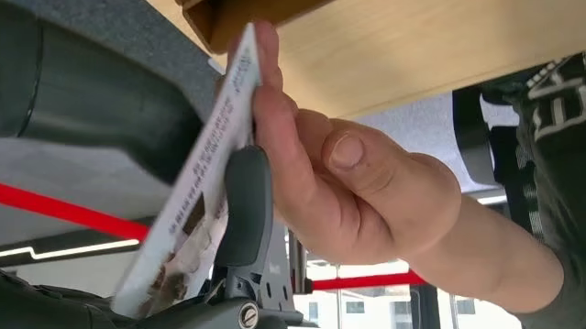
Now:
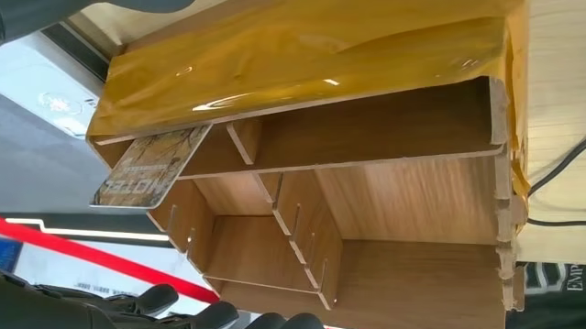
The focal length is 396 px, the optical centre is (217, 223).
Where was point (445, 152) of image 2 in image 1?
out of view
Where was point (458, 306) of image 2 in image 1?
out of view
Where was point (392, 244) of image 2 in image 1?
out of view
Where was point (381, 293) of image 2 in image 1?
out of view
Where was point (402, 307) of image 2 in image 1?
out of view
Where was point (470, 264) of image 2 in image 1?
out of view
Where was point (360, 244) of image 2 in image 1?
out of view
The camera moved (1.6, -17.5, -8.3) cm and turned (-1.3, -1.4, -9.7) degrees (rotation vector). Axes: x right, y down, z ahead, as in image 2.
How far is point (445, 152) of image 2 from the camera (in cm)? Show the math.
In image 1: out of view, so can't triangulate
Depth ≈ 13.7 cm
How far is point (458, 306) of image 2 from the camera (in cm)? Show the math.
In image 1: out of view, so can't triangulate
Depth ≈ 22.1 cm
